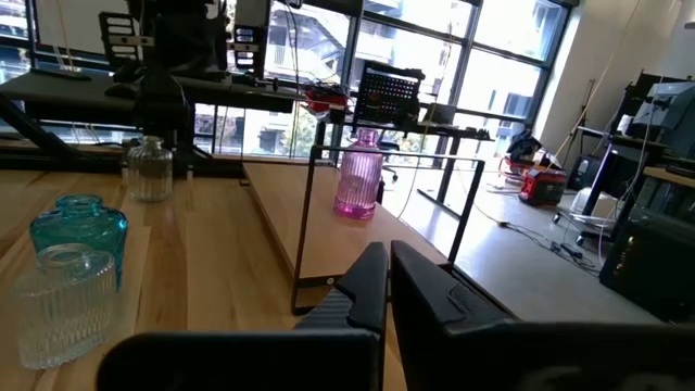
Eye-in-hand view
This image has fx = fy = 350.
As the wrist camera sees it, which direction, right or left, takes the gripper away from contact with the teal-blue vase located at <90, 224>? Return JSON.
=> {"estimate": "right"}
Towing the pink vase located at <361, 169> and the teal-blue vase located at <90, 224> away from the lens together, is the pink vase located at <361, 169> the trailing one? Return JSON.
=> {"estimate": "no"}
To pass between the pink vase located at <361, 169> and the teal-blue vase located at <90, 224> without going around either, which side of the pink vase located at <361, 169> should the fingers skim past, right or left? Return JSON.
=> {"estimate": "left"}
